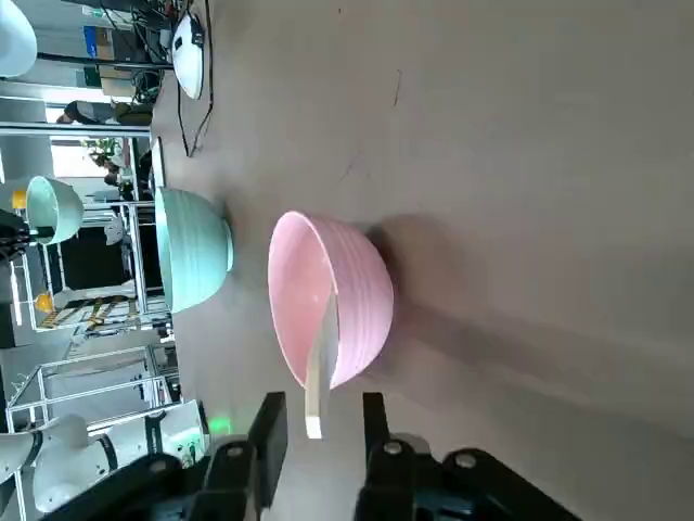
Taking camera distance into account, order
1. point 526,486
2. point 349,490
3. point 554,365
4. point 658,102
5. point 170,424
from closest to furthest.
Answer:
point 526,486 < point 658,102 < point 554,365 < point 349,490 < point 170,424

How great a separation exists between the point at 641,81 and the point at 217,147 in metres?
0.65

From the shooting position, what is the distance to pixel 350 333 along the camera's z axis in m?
0.23

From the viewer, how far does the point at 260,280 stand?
21.64 inches

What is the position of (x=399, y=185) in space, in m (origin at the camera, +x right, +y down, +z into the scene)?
(0.032, -0.048, 0.261)

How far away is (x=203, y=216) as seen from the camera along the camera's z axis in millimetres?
613

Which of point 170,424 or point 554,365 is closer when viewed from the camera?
point 554,365

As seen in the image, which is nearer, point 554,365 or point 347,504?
point 554,365

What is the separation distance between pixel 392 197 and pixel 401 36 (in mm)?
94

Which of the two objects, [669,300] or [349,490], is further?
[349,490]

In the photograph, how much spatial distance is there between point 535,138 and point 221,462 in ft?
0.54

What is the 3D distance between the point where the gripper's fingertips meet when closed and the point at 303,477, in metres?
0.39

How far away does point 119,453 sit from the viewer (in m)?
1.05

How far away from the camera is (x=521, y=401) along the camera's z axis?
0.20 metres

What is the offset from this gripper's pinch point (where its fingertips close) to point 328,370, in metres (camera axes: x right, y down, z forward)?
(0.001, -0.014, 0.001)

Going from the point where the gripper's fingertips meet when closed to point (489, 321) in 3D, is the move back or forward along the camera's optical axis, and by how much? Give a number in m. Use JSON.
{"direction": "forward", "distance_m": 0.052}

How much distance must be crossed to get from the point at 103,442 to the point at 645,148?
1.25 meters

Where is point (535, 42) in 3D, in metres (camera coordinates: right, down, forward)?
(0.076, -0.090, 0.170)

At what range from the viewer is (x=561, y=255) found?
170mm

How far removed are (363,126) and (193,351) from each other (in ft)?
3.76

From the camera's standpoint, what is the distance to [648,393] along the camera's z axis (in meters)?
0.15

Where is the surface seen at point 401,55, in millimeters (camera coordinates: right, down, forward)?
(31, -122, 246)

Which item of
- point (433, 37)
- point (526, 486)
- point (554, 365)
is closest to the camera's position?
point (526, 486)

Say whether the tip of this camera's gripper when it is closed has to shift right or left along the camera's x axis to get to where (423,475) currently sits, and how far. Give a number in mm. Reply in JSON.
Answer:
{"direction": "right", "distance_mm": 27}

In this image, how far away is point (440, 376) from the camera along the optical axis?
0.24m

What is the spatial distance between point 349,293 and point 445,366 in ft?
0.23

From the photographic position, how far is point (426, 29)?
22.6cm
